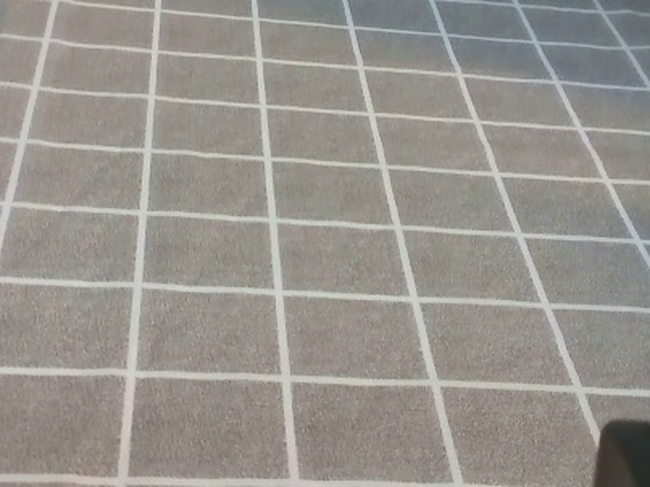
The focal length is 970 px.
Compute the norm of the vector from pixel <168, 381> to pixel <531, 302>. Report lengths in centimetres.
14.2 centimetres
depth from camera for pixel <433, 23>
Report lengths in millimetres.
536 millimetres
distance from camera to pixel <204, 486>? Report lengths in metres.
0.284 metres
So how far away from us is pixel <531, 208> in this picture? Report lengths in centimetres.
41.6 centimetres
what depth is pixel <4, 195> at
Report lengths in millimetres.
369 millimetres
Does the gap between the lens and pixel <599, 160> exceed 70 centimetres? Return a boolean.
false
